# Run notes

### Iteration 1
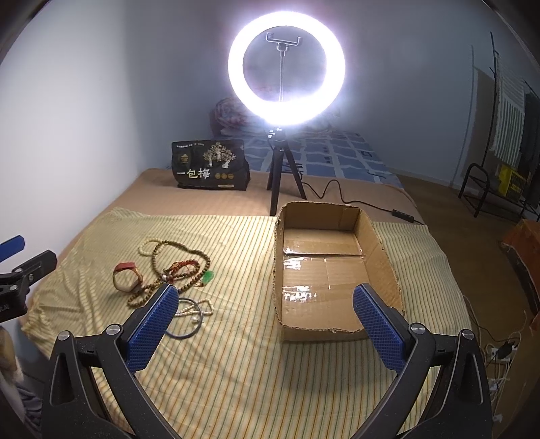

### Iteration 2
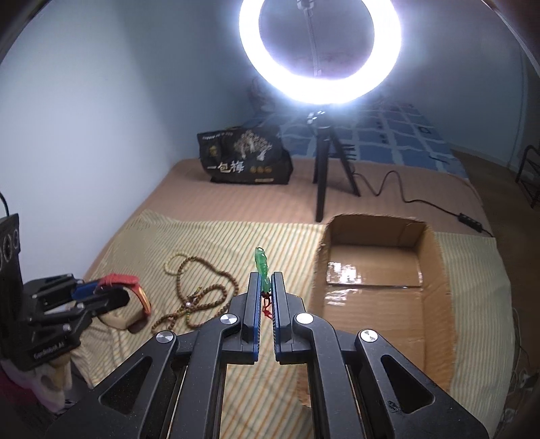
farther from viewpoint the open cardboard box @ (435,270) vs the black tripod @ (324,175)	the black tripod
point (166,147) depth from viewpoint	649 mm
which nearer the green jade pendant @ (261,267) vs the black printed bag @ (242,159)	the green jade pendant
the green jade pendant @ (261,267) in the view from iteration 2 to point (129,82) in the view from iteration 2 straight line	711 mm
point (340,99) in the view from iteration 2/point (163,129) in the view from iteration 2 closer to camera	point (340,99) in the view from iteration 2
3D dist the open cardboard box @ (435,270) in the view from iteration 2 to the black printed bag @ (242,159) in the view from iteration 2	463 mm
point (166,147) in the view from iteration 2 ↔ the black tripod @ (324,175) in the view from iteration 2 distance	577 mm
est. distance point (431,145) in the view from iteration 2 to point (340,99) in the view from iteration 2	601 mm
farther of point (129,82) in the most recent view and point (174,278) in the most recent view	point (129,82) in the most recent view
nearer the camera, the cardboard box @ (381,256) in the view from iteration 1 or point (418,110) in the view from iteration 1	the cardboard box @ (381,256) in the view from iteration 1
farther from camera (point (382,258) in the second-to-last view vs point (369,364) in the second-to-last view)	point (382,258) in the second-to-last view
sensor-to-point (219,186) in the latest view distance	555 mm
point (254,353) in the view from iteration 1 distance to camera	236 mm
